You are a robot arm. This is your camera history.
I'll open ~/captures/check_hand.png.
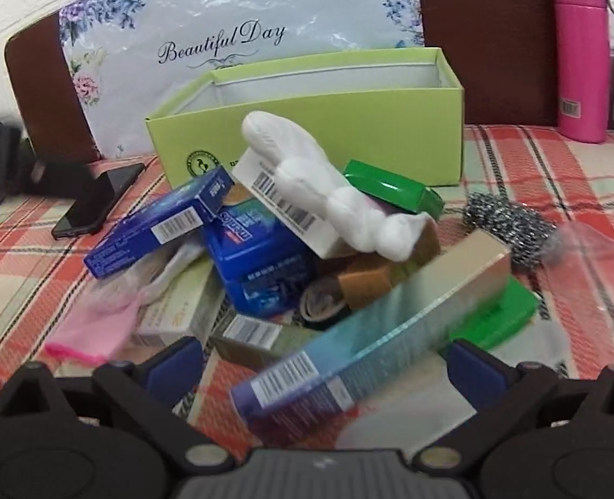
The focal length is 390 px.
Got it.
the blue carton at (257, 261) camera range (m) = 0.215
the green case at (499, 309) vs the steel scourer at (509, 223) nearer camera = green case
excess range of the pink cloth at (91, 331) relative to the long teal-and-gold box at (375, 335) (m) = 0.061
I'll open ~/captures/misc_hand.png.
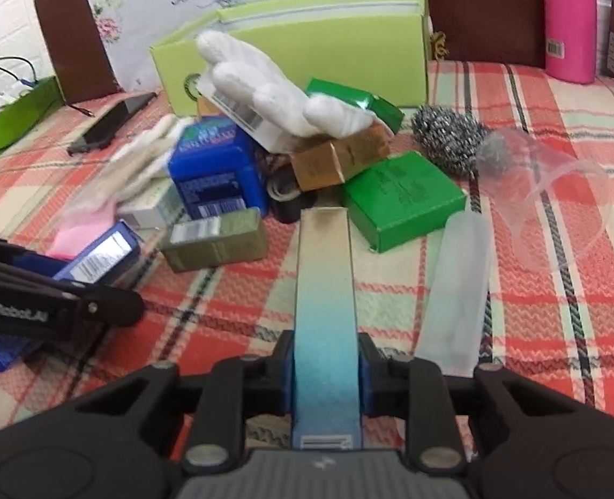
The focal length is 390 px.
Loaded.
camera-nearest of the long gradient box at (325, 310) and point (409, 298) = long gradient box at (325, 310)
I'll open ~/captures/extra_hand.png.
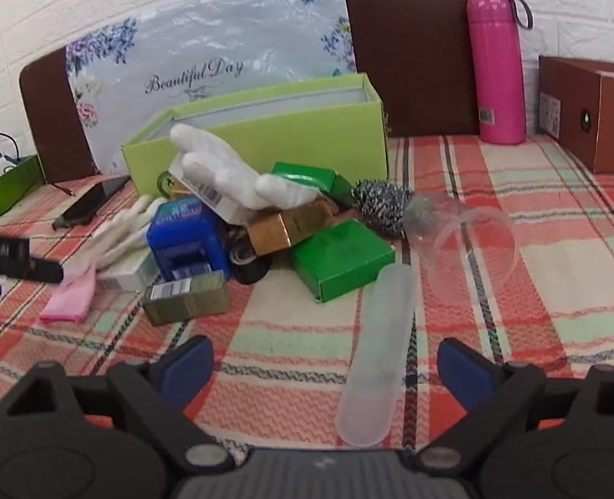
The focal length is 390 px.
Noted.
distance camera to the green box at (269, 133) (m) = 0.375
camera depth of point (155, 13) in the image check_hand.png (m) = 0.410
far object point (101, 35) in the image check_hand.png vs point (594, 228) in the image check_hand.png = point (101, 35) in the image check_hand.png
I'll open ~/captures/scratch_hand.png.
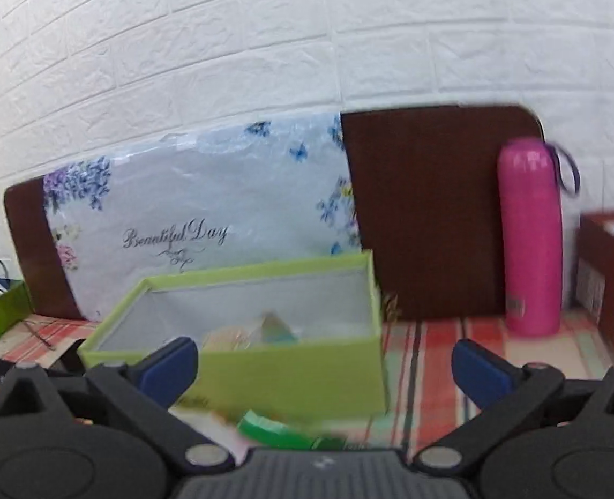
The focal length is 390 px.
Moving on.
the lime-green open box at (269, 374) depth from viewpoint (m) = 0.303
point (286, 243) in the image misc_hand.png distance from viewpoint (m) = 0.241
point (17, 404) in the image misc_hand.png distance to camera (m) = 0.177
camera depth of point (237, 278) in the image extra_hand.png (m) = 0.302
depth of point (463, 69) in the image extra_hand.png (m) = 0.462
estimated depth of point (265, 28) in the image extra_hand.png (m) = 0.482
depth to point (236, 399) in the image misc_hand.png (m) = 0.077
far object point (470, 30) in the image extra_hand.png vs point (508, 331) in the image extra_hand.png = point (470, 30) in the image extra_hand.png
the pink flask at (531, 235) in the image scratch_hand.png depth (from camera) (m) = 0.334
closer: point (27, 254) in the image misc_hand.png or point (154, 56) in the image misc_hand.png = point (27, 254) in the image misc_hand.png
